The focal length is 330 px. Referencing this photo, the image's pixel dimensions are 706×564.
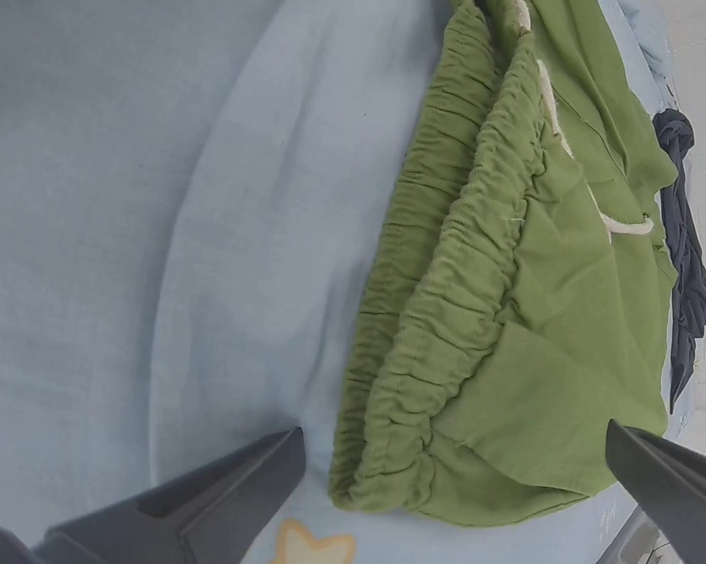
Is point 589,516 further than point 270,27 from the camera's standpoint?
Yes

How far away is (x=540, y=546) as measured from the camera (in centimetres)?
14.8

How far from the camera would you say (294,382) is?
91mm

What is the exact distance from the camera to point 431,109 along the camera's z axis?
0.331ft

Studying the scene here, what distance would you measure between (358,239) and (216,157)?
46 millimetres

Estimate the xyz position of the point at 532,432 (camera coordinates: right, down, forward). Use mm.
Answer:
(58, 53, 95)

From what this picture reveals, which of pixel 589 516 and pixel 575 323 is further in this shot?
pixel 589 516

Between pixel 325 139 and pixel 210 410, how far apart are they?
0.080 metres

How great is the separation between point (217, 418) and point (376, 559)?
2.93 inches

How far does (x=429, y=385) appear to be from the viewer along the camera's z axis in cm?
8.5

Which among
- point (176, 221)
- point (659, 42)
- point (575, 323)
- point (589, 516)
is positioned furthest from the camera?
point (659, 42)

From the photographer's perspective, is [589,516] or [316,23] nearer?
[316,23]

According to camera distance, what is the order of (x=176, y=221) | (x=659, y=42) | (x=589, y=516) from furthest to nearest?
1. (x=659, y=42)
2. (x=589, y=516)
3. (x=176, y=221)

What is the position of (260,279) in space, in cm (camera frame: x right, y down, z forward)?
(-2.4, -0.1, 8.8)

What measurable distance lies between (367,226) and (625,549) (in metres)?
0.515

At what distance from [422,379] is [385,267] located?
0.034 meters

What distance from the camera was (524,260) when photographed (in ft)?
0.307

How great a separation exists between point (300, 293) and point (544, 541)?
21.0 cm

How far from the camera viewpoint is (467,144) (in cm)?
9.9

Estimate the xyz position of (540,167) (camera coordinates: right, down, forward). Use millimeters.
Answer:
(62, -40, 96)

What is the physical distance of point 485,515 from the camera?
0.325ft

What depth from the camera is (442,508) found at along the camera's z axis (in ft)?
0.316

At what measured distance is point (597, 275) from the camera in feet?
0.354
